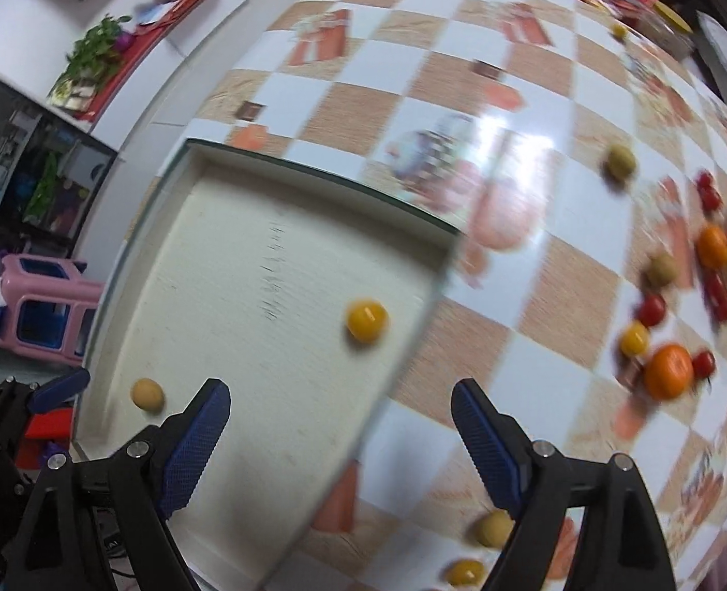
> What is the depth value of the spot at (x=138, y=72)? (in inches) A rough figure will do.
34 inches
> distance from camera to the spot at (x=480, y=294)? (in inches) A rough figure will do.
7 inches
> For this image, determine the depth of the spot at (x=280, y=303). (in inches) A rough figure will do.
8 inches
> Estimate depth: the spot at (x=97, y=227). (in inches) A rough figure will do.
41 inches
